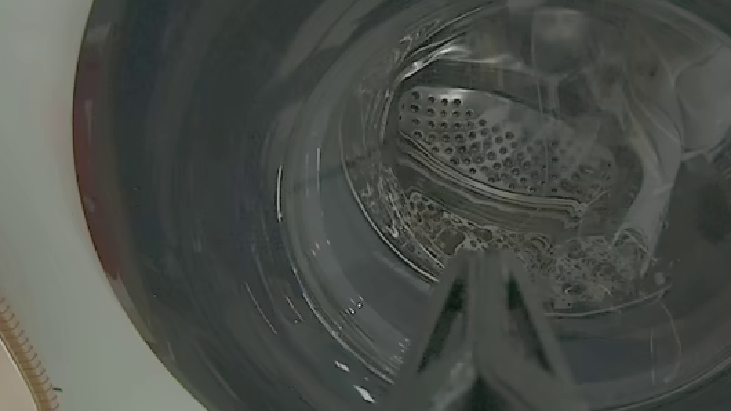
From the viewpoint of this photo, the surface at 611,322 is 42.5 centimetres away.
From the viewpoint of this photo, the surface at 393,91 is 38.3 centimetres away.
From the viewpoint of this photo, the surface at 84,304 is 49.1 centimetres away.
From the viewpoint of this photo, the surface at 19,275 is 48.9 centimetres away.
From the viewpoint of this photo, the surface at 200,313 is 42.2 centimetres away.
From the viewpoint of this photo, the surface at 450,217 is 43.0 centimetres away.
